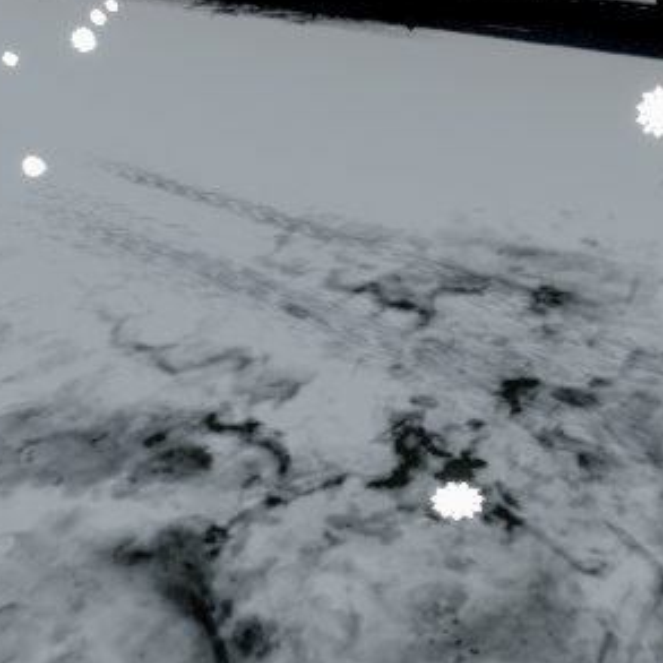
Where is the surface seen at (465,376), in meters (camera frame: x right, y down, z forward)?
(0.61, 0.21, 3.19)

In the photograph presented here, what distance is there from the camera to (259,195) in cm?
515

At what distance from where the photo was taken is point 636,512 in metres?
2.41

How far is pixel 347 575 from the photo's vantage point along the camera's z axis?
92.0 inches

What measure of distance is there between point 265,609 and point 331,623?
222 mm

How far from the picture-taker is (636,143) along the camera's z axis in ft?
18.1

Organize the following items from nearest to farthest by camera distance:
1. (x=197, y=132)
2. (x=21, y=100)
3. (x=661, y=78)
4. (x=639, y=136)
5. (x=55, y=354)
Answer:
(x=55, y=354)
(x=639, y=136)
(x=197, y=132)
(x=661, y=78)
(x=21, y=100)

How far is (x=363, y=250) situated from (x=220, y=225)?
0.99 meters

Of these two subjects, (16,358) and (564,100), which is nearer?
(16,358)

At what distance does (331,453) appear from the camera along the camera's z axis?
286 cm

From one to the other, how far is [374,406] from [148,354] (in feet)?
3.86

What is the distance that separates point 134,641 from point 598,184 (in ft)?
13.5

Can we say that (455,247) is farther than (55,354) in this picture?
Yes

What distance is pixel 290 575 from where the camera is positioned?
237 cm

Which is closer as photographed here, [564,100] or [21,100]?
[564,100]

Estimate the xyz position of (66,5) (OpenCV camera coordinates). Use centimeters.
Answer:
(-393, -496, 1228)

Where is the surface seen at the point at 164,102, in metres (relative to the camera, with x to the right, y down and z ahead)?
(-1.50, -2.12, 7.31)

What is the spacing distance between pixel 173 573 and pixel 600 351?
207 cm

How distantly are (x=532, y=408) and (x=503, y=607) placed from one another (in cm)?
102

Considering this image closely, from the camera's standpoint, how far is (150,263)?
14.5 feet

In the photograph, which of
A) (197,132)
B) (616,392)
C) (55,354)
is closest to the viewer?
(616,392)

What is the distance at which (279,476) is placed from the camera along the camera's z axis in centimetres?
279

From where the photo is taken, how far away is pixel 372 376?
3252 mm
